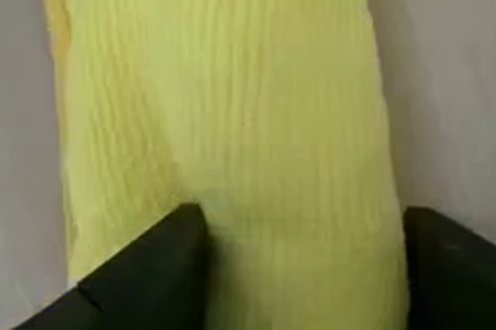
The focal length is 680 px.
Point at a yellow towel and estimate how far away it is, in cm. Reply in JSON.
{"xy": [222, 111], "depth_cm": 10.6}
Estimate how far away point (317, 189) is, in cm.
10.1
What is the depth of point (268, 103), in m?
0.105
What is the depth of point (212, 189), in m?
0.106
